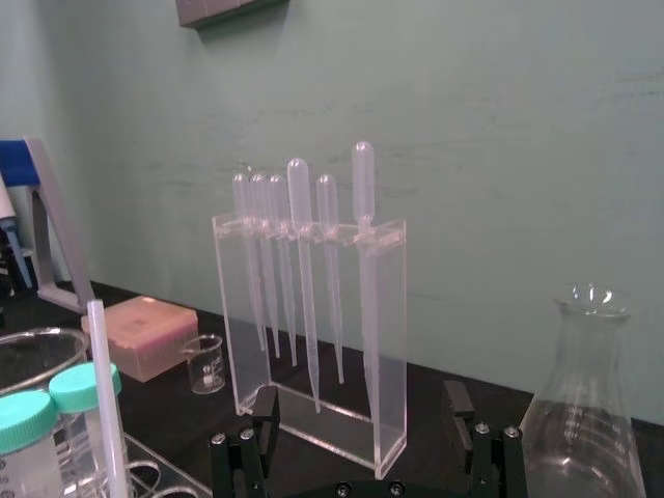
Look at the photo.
The distance between the lens and point (x=257, y=281) is 367 millimetres.
Relative to the camera, point (x=324, y=60) sits at a depth of 705 millimetres.
The front-to-back separation from point (x=334, y=409) back to point (x=163, y=238) is 732 millimetres.
From the lens, point (x=126, y=271) is about 1268 millimetres away.
Point (x=257, y=281) and point (x=334, y=409) sit about 138 millimetres from each other.
